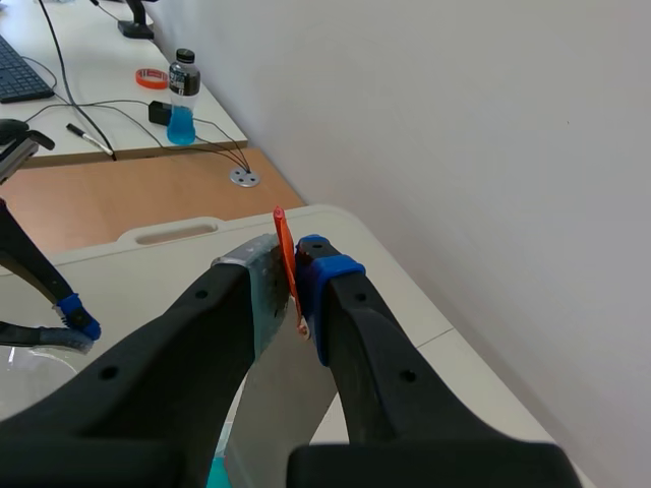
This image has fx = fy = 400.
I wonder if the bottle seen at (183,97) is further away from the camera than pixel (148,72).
no
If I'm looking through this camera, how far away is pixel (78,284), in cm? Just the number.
40.9
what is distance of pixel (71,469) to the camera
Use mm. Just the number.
41
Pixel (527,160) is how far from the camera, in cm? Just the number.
53.9
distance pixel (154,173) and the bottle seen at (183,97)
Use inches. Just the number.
7.4
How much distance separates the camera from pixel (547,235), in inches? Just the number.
21.2
